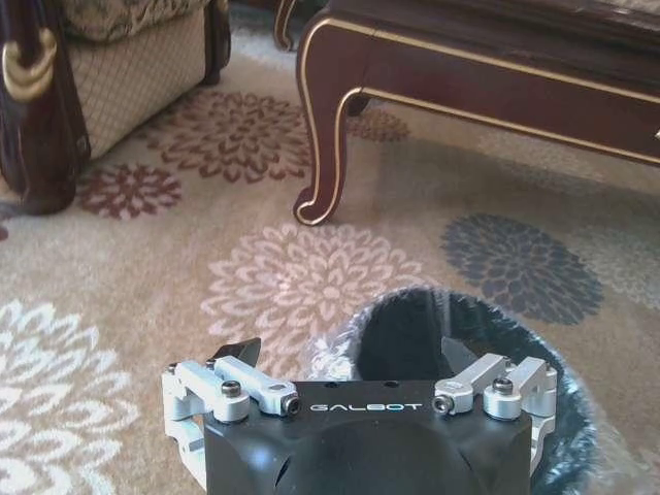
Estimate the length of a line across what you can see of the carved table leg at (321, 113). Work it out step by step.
Real size ~ 40.1 cm
Edge pixels: (301, 221), (340, 20)
Size in pixels = sqrt((340 - 301)**2 + (221 - 20)**2) = 205 px
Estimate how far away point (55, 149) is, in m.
0.72
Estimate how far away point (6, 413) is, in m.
0.50
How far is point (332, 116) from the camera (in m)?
0.75
